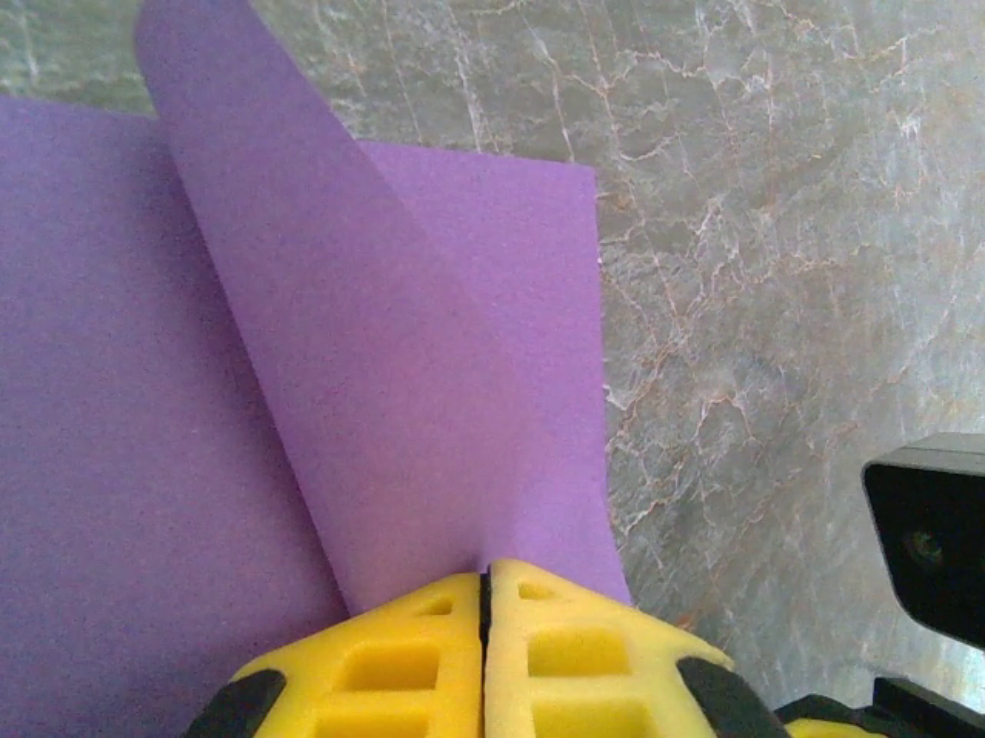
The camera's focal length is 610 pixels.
Please report the distance between the fingertips and the paper @ (408, 288). In cm, please. Roughly is fine. Digits only. -> 5
